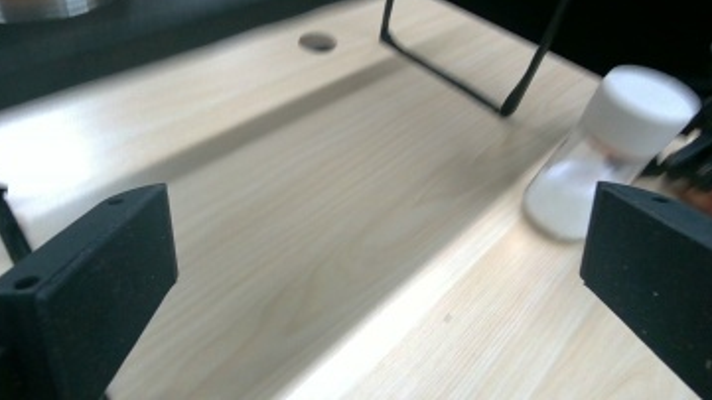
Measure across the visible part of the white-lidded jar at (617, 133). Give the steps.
Physical size ≈ 15.5 cm
Opposite edges: (537, 227), (666, 76)
Apparent size = sqrt((666 - 537)^2 + (227 - 76)^2) = 199 px
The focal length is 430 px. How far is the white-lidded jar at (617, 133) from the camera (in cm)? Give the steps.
Distance from the camera = focal length * physical size / apparent size = 430 * 15.5 / 199 = 33.5 cm
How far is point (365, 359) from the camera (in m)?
0.29
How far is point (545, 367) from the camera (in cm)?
29.8
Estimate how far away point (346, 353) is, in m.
0.29
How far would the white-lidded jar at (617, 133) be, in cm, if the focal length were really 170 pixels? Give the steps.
Distance from the camera = focal length * physical size / apparent size = 170 * 15.5 / 199 = 13.2 cm
